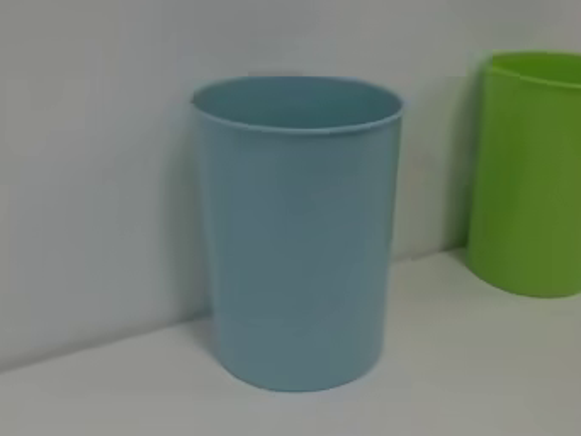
The light blue bin seen at (298, 201) is approximately 14.3 centimetres in width.
The longest visible dimension of the light blue bin seen at (298, 201) is 26.6 centimetres.
Relative to the camera, the light blue bin seen at (298, 201) sits at a depth of 46.1 centimetres.
In camera coordinates, the lime green bin seen at (552, 160) has a depth of 63.3 centimetres.
